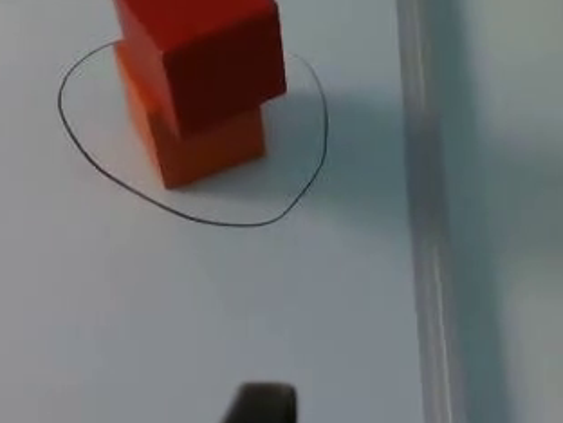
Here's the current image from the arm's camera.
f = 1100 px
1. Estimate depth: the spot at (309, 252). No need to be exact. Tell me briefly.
46 centimeters from the camera.
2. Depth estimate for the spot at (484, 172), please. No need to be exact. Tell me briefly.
Around 49 centimeters.
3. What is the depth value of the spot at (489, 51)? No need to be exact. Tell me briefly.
It's roughly 53 centimeters from the lens.
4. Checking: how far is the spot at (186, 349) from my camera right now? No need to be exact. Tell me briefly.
The camera is 44 centimeters from the spot at (186, 349).
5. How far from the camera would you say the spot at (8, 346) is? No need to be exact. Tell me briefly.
45 centimeters or so.
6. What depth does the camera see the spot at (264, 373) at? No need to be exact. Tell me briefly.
Roughly 43 centimeters.
